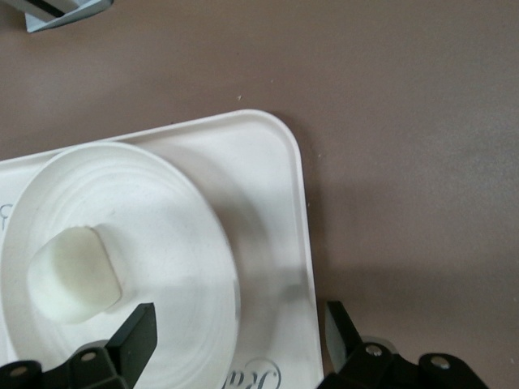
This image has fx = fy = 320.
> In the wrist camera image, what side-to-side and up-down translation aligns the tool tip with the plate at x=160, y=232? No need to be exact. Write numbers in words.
left: fifty-eight millimetres and up: twenty-eight millimetres
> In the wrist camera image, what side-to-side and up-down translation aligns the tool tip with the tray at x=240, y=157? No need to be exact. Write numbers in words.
left: two millimetres and up: seventy-nine millimetres
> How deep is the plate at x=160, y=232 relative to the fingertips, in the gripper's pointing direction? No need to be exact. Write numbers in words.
fifty-six millimetres
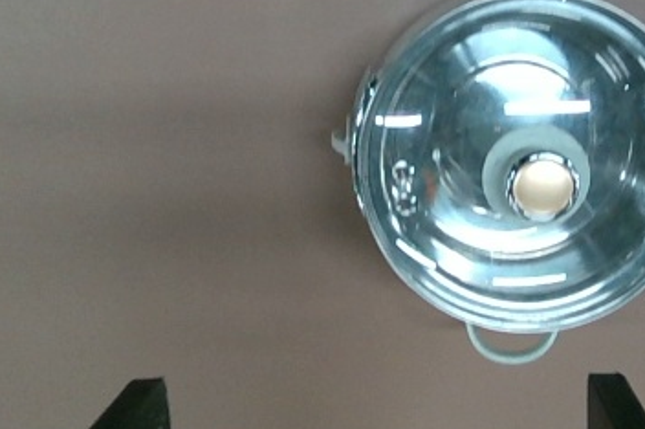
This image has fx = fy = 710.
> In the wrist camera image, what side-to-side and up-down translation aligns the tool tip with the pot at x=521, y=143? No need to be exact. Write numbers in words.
right: seventy-four millimetres and up: seventeen millimetres
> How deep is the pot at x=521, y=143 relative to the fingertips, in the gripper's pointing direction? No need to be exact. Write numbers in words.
two hundred ninety-one millimetres
